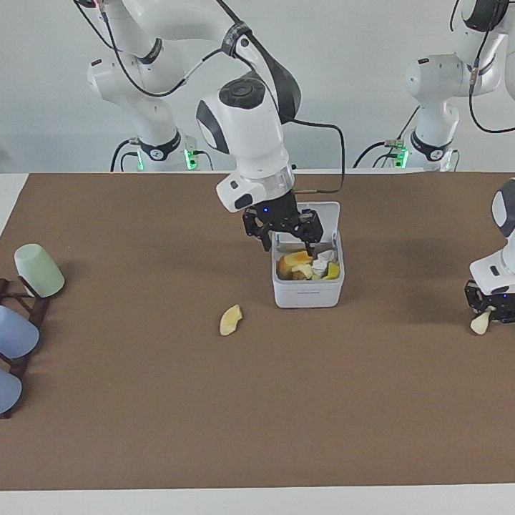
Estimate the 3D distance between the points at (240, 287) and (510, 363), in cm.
60.7
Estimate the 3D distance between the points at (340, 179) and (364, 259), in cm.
28.2
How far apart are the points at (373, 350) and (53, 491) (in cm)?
64.7
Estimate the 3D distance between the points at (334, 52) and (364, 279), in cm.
99.7
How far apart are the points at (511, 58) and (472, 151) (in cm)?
135.7
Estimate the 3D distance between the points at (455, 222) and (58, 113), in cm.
159.9
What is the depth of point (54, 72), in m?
1.632
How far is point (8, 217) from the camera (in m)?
1.124
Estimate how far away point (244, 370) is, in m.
0.904
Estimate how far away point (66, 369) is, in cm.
89.7
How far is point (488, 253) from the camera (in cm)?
108.4
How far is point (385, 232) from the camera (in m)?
1.125
